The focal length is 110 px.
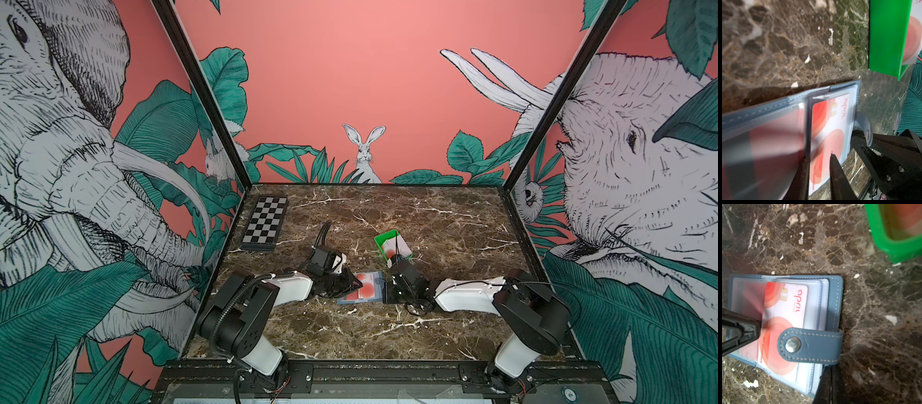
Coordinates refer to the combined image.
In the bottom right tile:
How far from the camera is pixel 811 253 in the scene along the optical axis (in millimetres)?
116

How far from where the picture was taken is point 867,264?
0.292ft

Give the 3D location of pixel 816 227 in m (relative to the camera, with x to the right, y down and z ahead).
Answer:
(-0.005, -0.071, 0.114)

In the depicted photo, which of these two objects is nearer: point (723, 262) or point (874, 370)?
point (874, 370)

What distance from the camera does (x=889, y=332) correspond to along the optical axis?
0.079 metres

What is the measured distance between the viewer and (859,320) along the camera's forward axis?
0.294 feet

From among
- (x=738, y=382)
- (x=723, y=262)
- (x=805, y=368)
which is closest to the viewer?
(x=805, y=368)

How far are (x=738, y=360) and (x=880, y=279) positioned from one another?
20.3 cm

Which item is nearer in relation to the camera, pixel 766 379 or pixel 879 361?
pixel 879 361

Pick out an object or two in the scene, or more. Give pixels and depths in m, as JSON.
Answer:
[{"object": "card", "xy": [784, 311], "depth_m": 0.113}]

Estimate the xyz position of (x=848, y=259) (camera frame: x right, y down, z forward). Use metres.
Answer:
(0.023, -0.036, 0.097)

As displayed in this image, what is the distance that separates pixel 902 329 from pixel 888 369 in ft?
0.095

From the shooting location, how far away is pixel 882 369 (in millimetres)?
79

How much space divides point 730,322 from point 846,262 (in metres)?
0.121

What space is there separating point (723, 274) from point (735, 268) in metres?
0.034

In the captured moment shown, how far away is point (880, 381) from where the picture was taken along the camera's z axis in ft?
0.259

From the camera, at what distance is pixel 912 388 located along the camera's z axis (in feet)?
0.229

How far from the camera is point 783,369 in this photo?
112 millimetres
